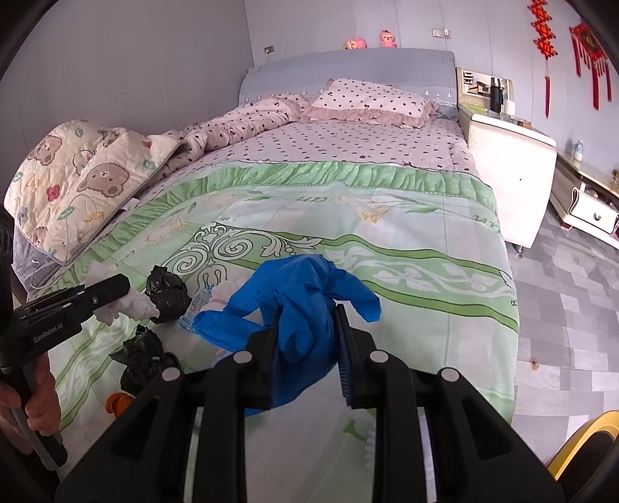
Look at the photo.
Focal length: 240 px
### How far is point column 474, row 100 from me, looking through this camera (cm)?
114 centimetres

### Give me the depth of point column 219, row 177. Use cm.
72 centimetres

### Would you say point column 175, row 346 lies more than 12 centimetres from where the camera is?
Yes

